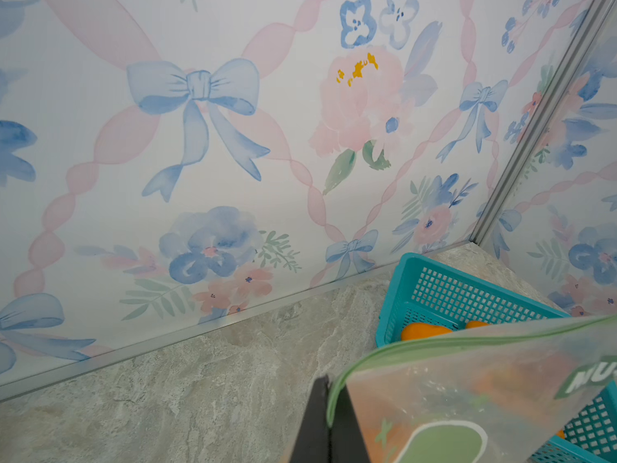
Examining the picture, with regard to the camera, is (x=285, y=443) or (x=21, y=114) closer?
(x=21, y=114)

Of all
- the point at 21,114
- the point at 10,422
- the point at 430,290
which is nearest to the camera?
the point at 21,114

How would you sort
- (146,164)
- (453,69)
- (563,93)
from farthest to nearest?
(563,93) > (453,69) > (146,164)

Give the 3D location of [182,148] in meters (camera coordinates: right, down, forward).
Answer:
(-0.158, -0.099, 0.366)

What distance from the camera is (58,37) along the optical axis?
0.271 m

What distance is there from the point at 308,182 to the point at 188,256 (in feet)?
0.738

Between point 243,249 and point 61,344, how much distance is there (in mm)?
285

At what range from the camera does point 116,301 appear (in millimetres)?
438

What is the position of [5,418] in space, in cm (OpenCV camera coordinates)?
(-39.0, 22.6, 38.6)

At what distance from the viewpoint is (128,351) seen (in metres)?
0.479

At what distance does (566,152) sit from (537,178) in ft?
0.276

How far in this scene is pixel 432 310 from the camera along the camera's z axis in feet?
1.932

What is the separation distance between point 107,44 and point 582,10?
873mm

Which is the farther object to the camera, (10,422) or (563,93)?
(563,93)

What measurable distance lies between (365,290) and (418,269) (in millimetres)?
126

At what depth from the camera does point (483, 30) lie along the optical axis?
1.552ft

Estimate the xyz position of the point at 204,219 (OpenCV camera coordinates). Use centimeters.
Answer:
(-15.5, -1.6, 43.1)

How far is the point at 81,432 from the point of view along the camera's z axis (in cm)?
38.0

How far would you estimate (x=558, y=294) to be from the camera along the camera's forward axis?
69.6cm

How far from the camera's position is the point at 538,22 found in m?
0.517

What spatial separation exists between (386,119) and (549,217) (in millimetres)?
571

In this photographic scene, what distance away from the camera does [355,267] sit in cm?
67.5

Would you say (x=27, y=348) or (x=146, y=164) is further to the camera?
(x=27, y=348)
